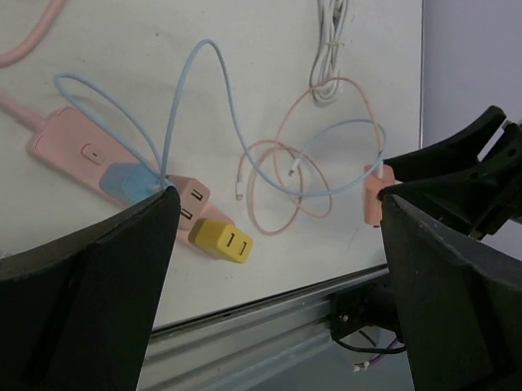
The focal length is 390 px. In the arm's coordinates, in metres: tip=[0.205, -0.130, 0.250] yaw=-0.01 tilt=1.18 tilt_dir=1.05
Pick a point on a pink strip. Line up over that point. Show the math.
Pink strip: pixel (76, 150)
Going straight down, the gripper lands at: (52, 183)
Error right in the picture ~ 0.007 m
Error up in the picture ~ 0.026 m
Picture right, in the arm's axes = (cos(yaw), sin(yaw)) = (cos(-0.01), sin(-0.01)) = (1.000, -0.010)
Picture up, in the arm's axes = (-sin(yaw), cos(yaw)) = (0.010, 1.000)
Move = error right * picture right + error up * picture up = 0.007 * (1.000, -0.010) + 0.026 * (0.010, 1.000) = (0.007, 0.026) m
Goal = tip + move = (0.205, -0.130) + (0.007, 0.026) = (0.212, -0.104) m
Distance to move = sqrt(0.007**2 + 0.026**2) = 0.027 m
Lined up before the move (within 0.02 m)? 0.027 >= 0.02, so no
